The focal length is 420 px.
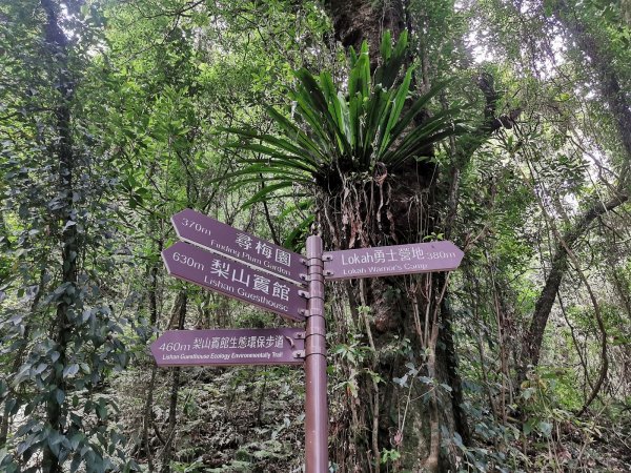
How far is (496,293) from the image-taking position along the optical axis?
8.14 ft

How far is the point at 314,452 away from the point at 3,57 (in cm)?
269

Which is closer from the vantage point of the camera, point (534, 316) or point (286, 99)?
point (286, 99)

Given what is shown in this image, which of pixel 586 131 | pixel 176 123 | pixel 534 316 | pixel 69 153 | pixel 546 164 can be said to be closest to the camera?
pixel 69 153

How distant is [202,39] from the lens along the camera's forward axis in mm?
4352

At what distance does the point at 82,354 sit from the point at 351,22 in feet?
10.1

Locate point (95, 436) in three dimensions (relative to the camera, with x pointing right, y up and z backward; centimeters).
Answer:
(-149, -136, -284)

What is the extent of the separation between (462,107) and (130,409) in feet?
9.93

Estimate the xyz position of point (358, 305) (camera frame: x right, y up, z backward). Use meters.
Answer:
(0.24, -0.39, -2.37)

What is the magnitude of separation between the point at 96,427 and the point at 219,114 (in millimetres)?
2614

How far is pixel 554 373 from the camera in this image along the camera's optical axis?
2.20 m

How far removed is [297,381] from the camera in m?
3.13

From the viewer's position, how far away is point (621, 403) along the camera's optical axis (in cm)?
363

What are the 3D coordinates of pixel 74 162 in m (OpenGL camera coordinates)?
(-1.33, 0.41, -2.30)

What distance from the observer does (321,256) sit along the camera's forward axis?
164cm

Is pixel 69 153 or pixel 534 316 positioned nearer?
pixel 69 153

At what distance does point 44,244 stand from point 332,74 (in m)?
2.21

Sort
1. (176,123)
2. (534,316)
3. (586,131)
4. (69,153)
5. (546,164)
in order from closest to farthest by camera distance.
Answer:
1. (69,153)
2. (176,123)
3. (546,164)
4. (586,131)
5. (534,316)

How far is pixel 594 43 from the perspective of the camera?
4770 millimetres

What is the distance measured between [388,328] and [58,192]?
1921 mm

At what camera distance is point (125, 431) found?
2947 mm

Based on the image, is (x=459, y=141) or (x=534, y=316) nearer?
(x=459, y=141)

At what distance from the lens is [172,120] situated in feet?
9.39
